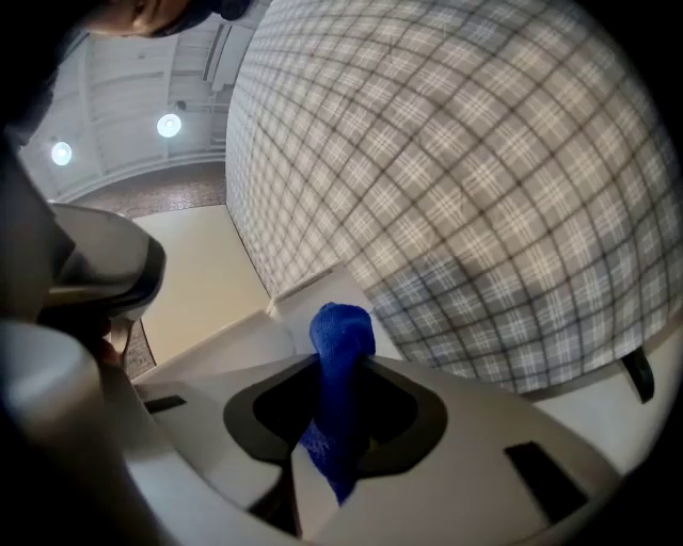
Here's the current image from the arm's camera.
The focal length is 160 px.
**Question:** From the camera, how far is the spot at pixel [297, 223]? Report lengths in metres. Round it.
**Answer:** Close to 0.49 m.

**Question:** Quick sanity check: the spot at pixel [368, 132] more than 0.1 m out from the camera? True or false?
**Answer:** True

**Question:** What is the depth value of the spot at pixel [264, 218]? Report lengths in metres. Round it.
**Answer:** 0.67 m, roughly.

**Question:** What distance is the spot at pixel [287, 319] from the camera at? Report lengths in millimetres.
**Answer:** Somewhere near 136 mm.

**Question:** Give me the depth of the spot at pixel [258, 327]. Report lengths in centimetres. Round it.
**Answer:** 12 cm, roughly.

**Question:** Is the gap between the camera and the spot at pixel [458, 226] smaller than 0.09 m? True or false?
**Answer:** False

